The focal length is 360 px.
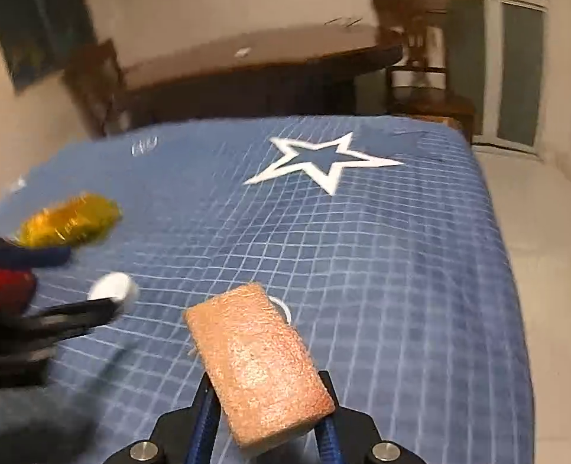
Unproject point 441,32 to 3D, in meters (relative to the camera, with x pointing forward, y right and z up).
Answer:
(1.625, 0.842, 1.108)

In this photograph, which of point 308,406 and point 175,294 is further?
point 175,294

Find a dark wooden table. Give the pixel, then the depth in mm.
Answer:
(259,58), 931 mm

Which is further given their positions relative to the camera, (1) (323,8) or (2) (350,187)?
(1) (323,8)

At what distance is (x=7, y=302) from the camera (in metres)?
0.227

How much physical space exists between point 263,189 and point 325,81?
0.703 metres

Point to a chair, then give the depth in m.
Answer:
[419, 63], 1.738 m

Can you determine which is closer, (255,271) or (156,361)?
(156,361)

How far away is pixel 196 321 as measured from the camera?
11.3 centimetres

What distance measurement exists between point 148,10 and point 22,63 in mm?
878

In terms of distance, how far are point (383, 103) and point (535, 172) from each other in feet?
3.332

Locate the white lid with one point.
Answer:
(113, 289)

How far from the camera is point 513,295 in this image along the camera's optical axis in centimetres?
19.1

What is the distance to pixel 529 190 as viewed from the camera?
5.367ft

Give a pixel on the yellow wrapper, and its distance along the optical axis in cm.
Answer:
(70, 220), 29.4 cm

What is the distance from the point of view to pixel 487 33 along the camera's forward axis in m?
1.629

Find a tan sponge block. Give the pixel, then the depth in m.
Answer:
[259,369], 0.096 m

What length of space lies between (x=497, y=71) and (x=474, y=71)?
14.9 cm

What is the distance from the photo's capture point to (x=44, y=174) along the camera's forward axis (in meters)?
0.527

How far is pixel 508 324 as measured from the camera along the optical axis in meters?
0.173

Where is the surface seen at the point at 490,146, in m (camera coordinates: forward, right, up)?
(2.052, 1.321, 0.601)

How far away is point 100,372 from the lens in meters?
0.184
